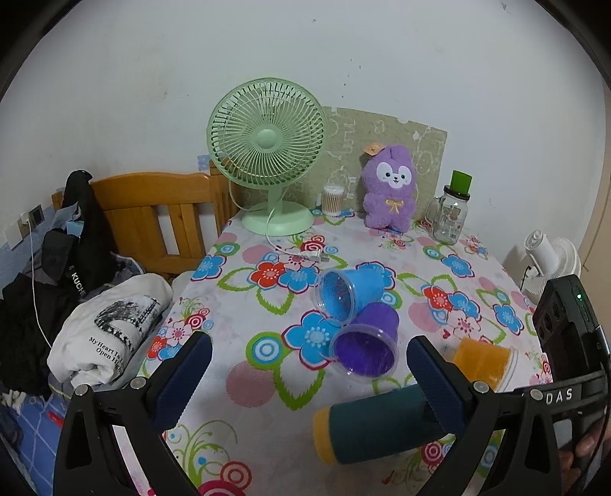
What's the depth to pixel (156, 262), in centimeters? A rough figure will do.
74 cm
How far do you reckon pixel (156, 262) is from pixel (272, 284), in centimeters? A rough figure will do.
62 cm
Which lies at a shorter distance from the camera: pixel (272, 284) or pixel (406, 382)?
pixel (406, 382)
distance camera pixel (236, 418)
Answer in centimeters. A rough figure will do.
20 cm
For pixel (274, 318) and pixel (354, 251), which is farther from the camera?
pixel (354, 251)
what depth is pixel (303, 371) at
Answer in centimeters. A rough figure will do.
25 cm
